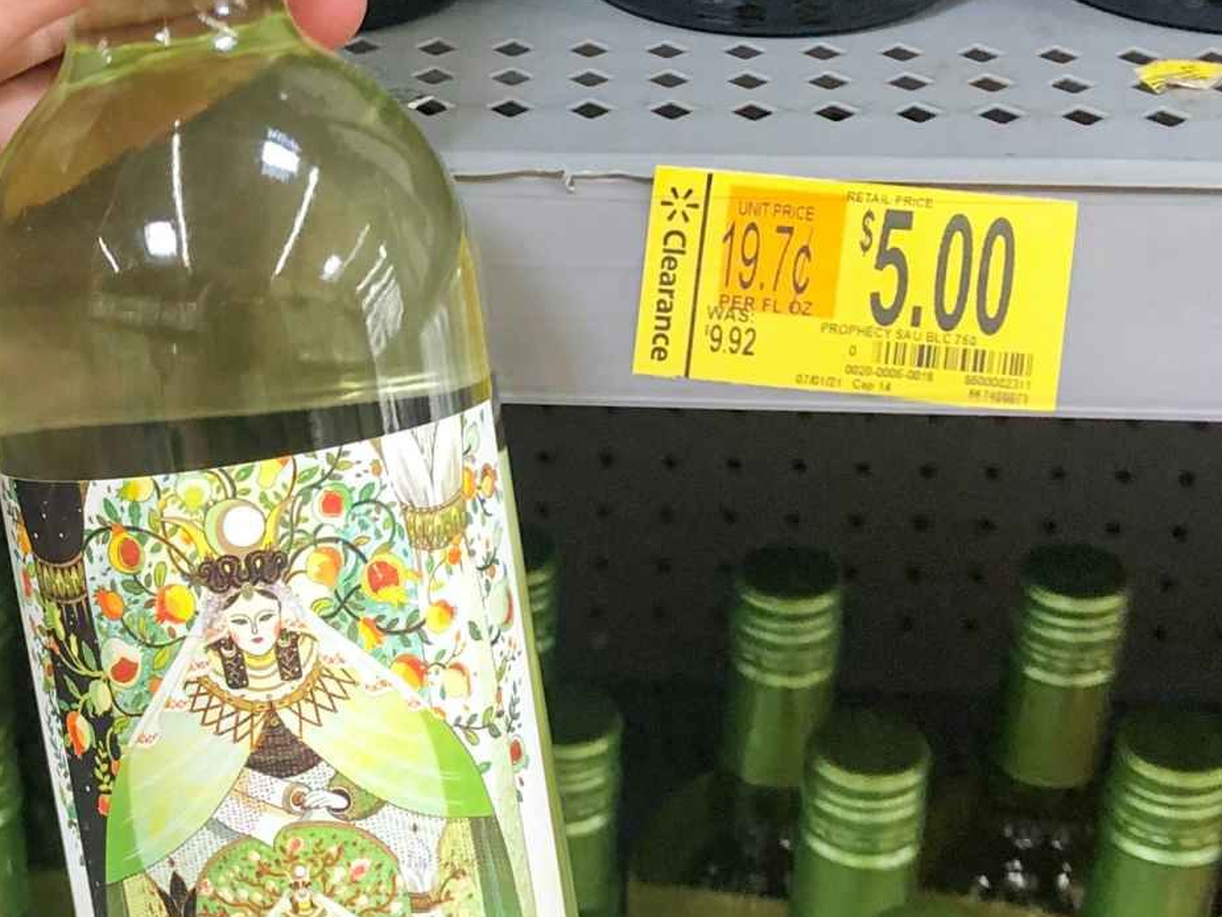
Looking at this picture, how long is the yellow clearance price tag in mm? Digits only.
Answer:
64
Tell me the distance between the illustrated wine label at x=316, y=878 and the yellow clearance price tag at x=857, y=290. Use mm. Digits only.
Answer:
121
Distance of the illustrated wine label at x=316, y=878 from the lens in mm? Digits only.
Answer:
464
